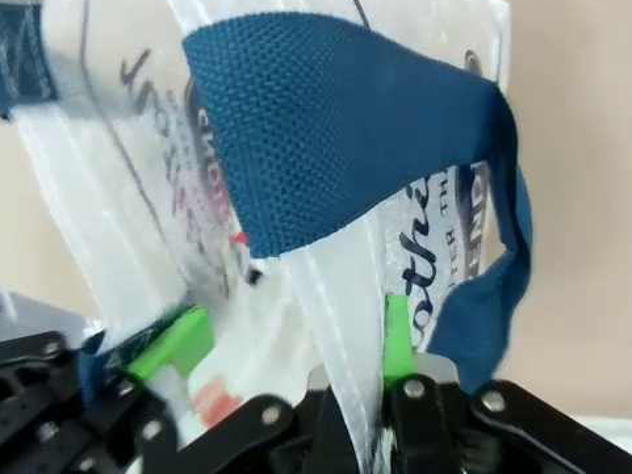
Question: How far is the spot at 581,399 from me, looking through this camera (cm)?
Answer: About 38.5 cm

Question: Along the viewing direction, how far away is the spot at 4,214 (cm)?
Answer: About 51.7 cm

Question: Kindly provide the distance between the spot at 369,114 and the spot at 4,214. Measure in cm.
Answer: About 57.9 cm

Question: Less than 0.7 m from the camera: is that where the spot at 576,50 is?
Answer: Yes

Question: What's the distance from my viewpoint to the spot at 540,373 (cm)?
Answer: About 38.4 cm

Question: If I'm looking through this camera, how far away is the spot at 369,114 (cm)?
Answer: About 10.8 cm

